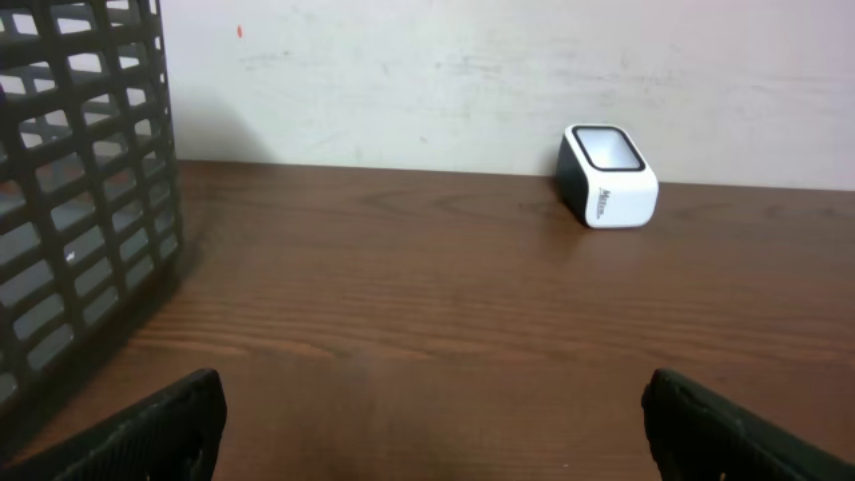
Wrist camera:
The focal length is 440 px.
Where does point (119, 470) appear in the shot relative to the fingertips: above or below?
below
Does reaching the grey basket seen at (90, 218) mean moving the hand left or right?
left
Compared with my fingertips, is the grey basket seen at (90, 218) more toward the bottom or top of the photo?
top
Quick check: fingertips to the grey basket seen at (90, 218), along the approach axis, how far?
approx. 16 centimetres
